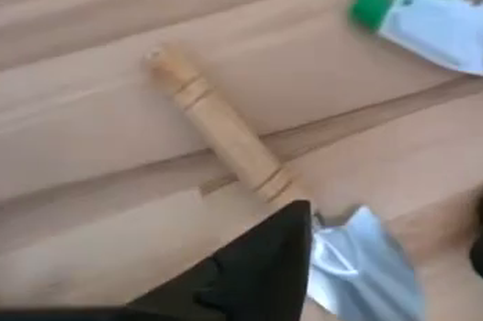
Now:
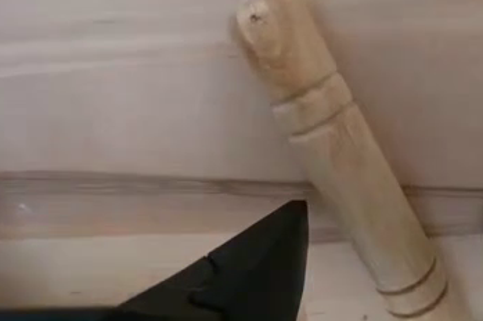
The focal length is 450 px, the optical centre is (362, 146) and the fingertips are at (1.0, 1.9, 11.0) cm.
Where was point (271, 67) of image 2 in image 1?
[166, 76]
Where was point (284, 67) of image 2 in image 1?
[173, 75]
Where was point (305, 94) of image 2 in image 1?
[187, 86]
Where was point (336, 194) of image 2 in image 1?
[213, 138]
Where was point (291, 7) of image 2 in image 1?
[175, 50]
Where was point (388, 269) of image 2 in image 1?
[253, 175]
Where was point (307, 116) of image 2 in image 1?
[191, 97]
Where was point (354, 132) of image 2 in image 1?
[221, 101]
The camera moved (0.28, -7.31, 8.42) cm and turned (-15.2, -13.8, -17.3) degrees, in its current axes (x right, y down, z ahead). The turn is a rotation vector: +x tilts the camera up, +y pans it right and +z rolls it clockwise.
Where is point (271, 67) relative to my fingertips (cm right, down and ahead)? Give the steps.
Same point in image 1: (166, 76)
Lens distortion: small
Corrected for the turn = (166, 76) rotated by (15.2, 13.8, 17.3) degrees = (320, -86)
Parallax in y = -86 − 67 = -153 px
Pixels from centre = -86 − 146 = -232 px
Depth = (focal length × move down − pixels from centre × move ahead) ÷ parallax = (450 × (-7.31) − (-232) × 8.42) ÷ (-153) = (-3289.5 − (-1953.44)) ÷ (-153) = -1336.06 ÷ (-153) = 8.7 cm
Right of the camera = (x − centre x) × depth ÷ focal length = (271 − 362) × 8.7 ÷ 450 = -1.8 cm
Down from the camera = (y − centre y) × depth ÷ focal length = (67 − 146) × 8.7 ÷ 450 = -1.5 cm
From the fingertips = (right, down, depth) − fingertips = (-1.8, -1.5, 8.7) − (1.0, 1.9, 11.0) = (-2.8, -3.4, -2.3) cm
Would the fingertips close on that exact spot? no
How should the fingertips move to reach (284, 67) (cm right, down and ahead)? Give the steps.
Same point in image 1: (173, 75)
Lens distortion: small
Corrected for the turn = (173, 75) rotated by (15.2, 13.8, 17.3) degrees = (326, -86)
Parallax in y = -86 − 67 = -153 px
Pixels from centre = -86 − 146 = -232 px
Depth = (focal length × move down − pixels from centre × move ahead) ÷ parallax = (450 × (-7.31) − (-232) × 8.42) ÷ (-153) = (-3289.5 − (-1953.44)) ÷ (-153) = -1336.06 ÷ (-153) = 8.7 cm
Right of the camera = (x − centre x) × depth ÷ focal length = (284 − 362) × 8.7 ÷ 450 = -1.5 cm
Down from the camera = (y − centre y) × depth ÷ focal length = (67 − 146) × 8.7 ÷ 450 = -1.5 cm
From the fingertips = (right, down, depth) − fingertips = (-1.5, -1.5, 8.7) − (1.0, 1.9, 11.0) = (-2.5, -3.4, -2.3) cm
Would the fingertips close on that exact spot? no
